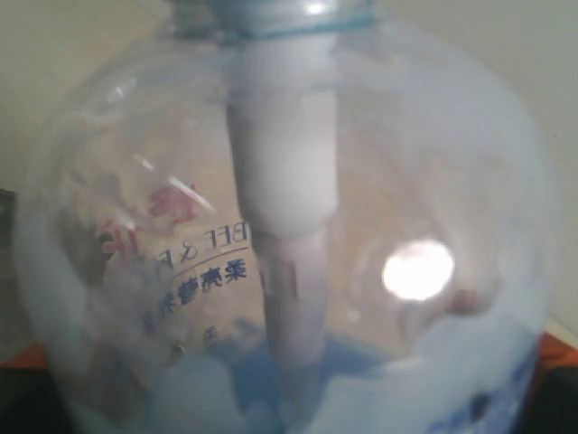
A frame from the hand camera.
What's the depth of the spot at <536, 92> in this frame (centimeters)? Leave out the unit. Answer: 30.6
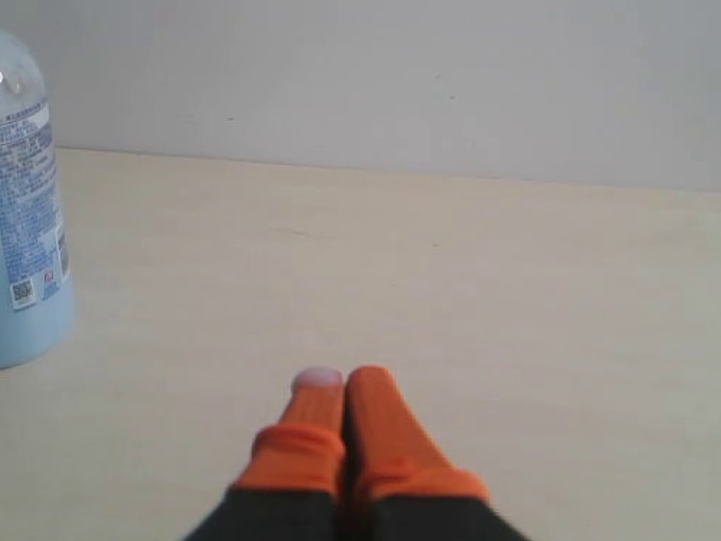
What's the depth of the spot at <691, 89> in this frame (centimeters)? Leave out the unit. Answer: 61.3
